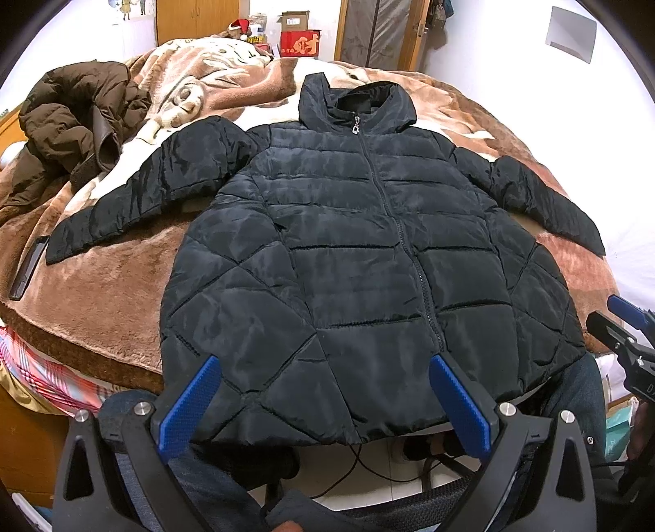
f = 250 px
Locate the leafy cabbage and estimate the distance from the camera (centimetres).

I don't see a leafy cabbage.

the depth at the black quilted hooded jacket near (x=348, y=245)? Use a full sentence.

From where the picture was taken, the black quilted hooded jacket near (x=348, y=245) is about 26.7 centimeters away.

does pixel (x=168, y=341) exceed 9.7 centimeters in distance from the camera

Yes

